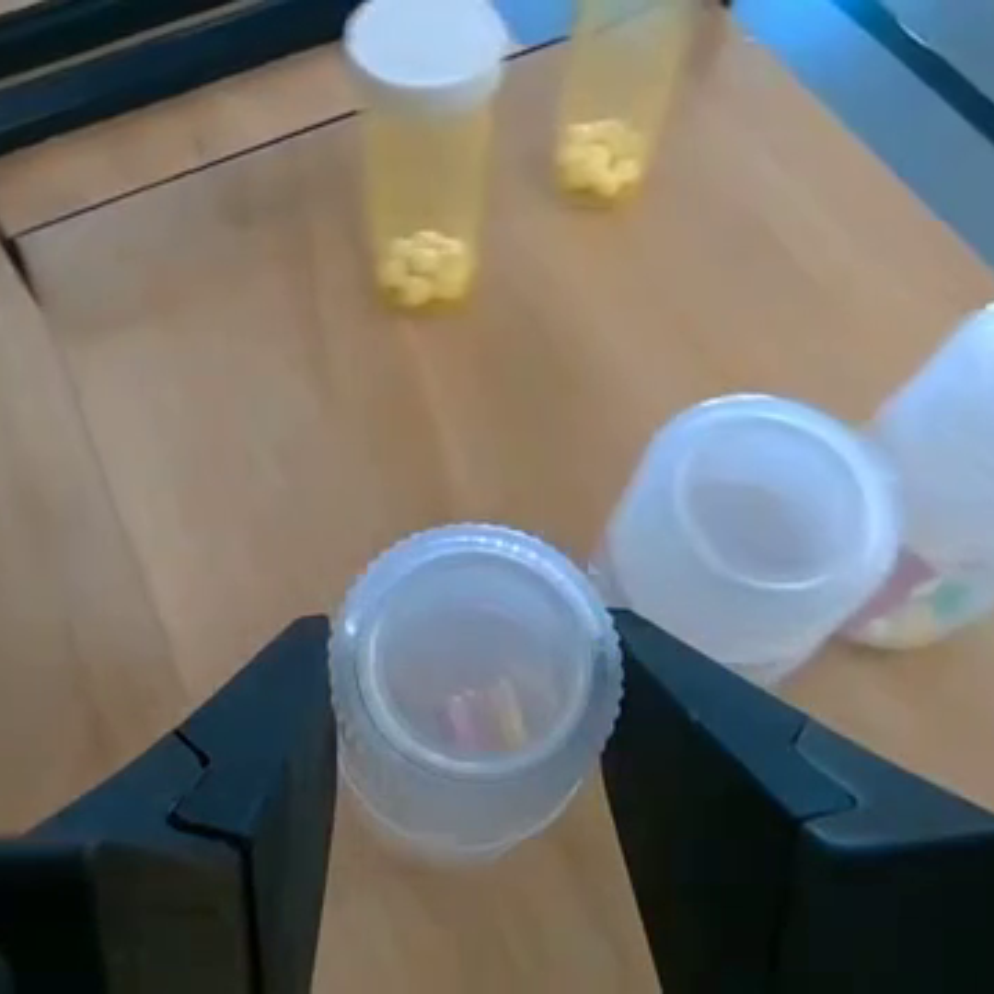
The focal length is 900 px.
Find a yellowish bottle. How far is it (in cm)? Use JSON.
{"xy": [617, 73], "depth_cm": 18.5}
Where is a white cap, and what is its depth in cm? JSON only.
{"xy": [426, 45], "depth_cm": 14.8}
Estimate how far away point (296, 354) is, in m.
0.19
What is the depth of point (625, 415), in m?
0.19
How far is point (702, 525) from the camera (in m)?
0.11
